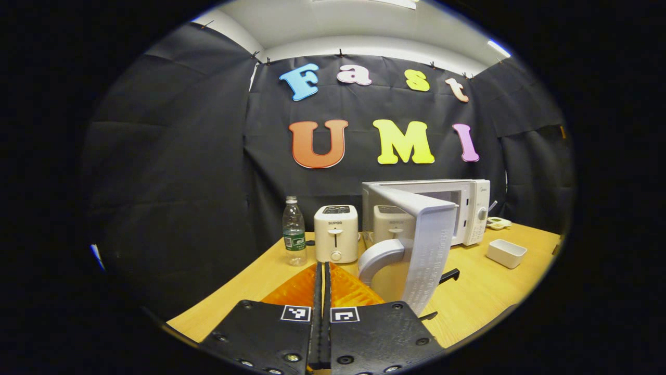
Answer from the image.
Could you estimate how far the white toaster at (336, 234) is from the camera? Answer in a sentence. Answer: The white toaster at (336, 234) sits about 413 mm away.
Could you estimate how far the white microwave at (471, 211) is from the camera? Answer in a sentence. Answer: The white microwave at (471, 211) sits about 363 mm away.
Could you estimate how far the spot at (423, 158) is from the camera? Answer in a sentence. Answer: The spot at (423, 158) sits about 777 mm away.
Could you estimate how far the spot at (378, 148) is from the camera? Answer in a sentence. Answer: The spot at (378, 148) sits about 804 mm away.
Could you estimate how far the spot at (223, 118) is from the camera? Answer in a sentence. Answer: The spot at (223, 118) sits about 637 mm away.
